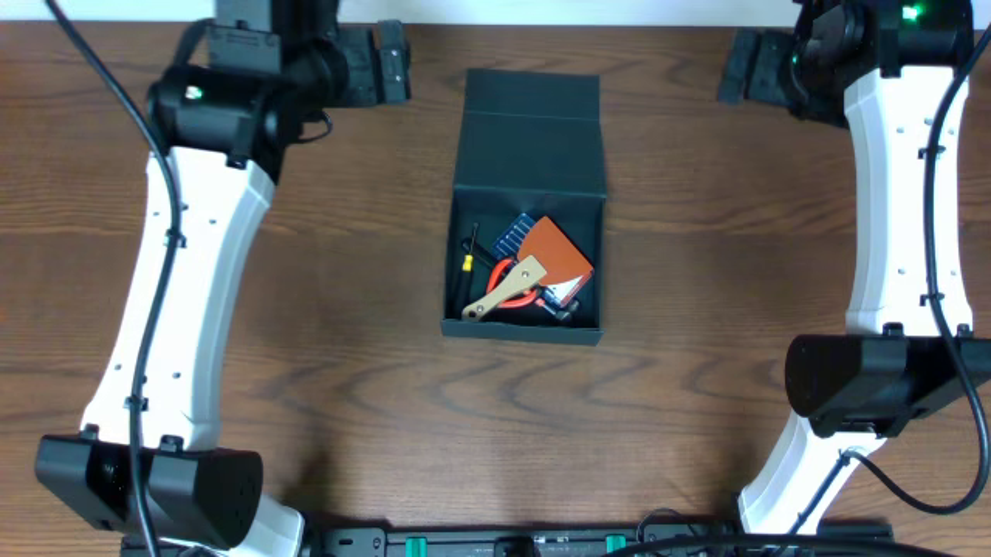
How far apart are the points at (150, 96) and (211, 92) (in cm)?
4.5
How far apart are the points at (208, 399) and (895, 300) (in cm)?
43.8
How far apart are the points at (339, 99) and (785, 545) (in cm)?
58.2
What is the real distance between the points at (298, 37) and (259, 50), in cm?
3.6
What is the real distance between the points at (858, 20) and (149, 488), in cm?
53.2
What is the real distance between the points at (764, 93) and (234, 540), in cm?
57.5
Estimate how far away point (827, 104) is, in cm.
65.2
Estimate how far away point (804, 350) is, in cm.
53.6
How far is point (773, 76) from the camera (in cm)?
65.2
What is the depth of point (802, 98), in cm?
62.8
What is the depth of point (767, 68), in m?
0.652
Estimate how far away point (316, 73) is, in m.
0.544
